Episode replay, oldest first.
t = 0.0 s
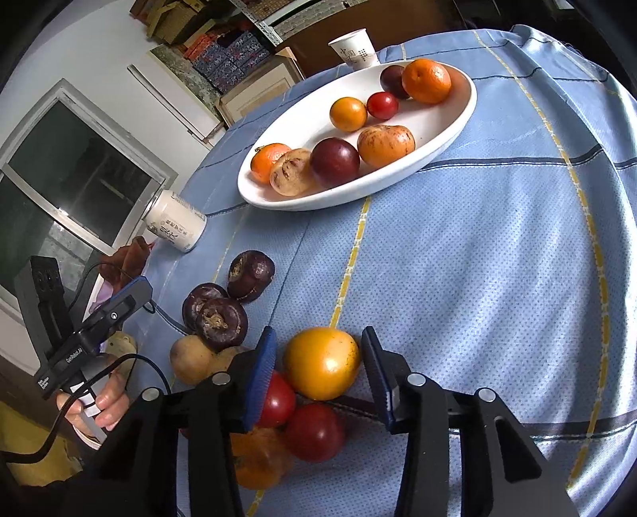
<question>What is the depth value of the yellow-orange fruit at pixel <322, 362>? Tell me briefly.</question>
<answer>4.1 inches.</answer>
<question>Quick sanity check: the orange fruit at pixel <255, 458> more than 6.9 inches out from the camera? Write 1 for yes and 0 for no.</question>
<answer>0</answer>
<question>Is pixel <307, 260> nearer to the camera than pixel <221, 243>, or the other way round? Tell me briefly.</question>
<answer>Pretty sure it's pixel <307, 260>.</answer>
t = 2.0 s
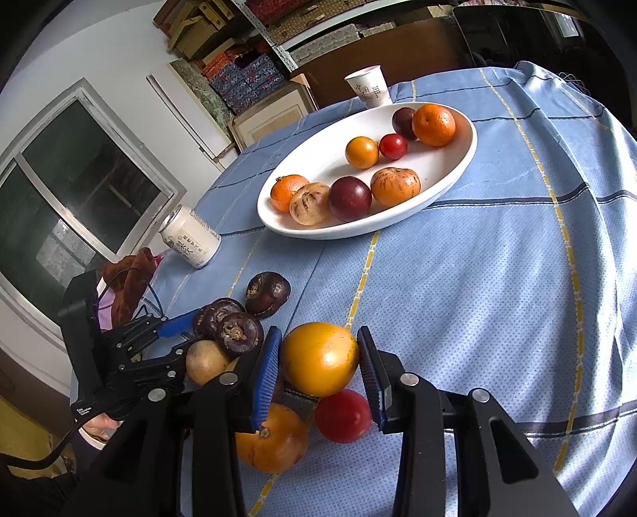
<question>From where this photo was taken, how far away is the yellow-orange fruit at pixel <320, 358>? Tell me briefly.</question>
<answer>Maybe 3.9 inches.</answer>
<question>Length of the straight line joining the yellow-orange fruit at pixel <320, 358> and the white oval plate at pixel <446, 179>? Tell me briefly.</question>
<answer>I get 5.6 inches.</answer>
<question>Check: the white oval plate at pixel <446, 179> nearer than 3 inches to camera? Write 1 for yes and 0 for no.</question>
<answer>0</answer>
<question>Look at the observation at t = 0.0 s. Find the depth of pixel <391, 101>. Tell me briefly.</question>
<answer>Close to 7.1 inches.</answer>
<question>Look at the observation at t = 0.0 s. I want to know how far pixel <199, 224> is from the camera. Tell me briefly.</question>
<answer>Its depth is about 12.3 inches.</answer>
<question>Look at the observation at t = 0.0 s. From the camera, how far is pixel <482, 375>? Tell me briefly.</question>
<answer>Roughly 3.4 inches.</answer>
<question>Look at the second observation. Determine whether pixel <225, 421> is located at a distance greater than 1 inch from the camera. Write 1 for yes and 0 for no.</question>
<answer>1</answer>
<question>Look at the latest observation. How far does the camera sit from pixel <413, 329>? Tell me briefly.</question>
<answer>I'd estimate 5.6 inches.</answer>
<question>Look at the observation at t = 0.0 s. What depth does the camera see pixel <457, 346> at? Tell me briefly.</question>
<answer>That's 3.9 inches.</answer>
